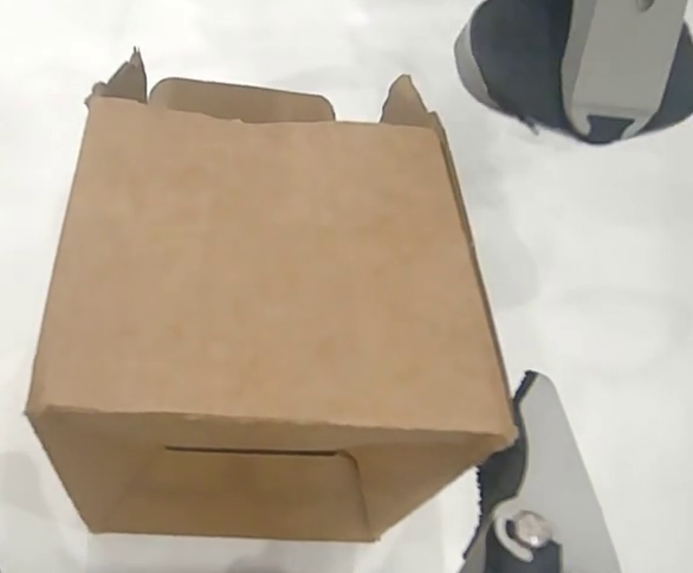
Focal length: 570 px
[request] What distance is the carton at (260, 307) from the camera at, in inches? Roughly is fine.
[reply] 4 inches.
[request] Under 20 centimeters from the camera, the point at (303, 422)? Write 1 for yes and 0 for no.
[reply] 1
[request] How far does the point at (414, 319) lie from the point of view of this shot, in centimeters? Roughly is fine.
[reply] 10 centimeters.
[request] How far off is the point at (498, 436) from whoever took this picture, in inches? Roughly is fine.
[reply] 4 inches.
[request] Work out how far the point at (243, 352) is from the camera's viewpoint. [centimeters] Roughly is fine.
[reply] 9 centimeters.
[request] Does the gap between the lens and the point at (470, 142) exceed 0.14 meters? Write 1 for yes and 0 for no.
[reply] 1
